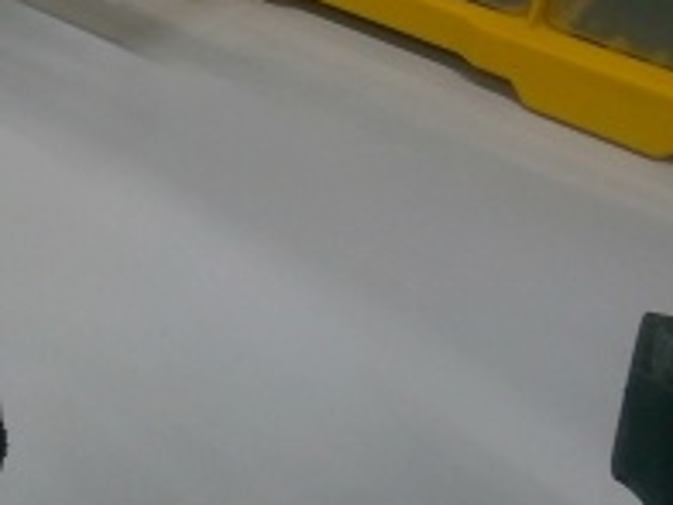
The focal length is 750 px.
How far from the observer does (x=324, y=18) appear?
0.33 metres

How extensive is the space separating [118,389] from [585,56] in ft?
0.64

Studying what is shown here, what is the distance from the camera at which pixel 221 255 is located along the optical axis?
0.22m

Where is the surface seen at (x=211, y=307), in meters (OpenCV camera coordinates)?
(-0.035, 0.015, 0.204)

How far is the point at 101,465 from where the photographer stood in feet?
0.54

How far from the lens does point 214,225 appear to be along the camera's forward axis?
0.750 ft

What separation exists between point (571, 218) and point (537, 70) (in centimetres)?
6.2

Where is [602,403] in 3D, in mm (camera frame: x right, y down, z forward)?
(66, 38, 196)

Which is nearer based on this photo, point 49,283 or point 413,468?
point 413,468

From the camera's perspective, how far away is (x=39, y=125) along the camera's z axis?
25.6 cm

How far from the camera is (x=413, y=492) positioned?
170 mm

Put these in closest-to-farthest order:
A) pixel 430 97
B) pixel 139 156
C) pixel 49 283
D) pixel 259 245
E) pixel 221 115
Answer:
1. pixel 49 283
2. pixel 259 245
3. pixel 139 156
4. pixel 221 115
5. pixel 430 97

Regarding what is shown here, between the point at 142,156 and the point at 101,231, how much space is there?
0.04 metres

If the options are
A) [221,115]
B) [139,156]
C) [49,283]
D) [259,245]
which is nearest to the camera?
[49,283]

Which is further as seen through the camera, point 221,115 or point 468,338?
point 221,115

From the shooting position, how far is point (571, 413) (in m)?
0.19

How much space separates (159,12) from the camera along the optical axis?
324mm

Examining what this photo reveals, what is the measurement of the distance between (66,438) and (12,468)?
14mm

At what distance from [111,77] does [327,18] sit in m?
0.10

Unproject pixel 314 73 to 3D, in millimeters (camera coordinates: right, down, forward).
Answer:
(-10, -69, 297)

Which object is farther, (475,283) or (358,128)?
(358,128)

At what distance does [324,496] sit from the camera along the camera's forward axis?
167 millimetres

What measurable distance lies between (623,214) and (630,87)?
45mm
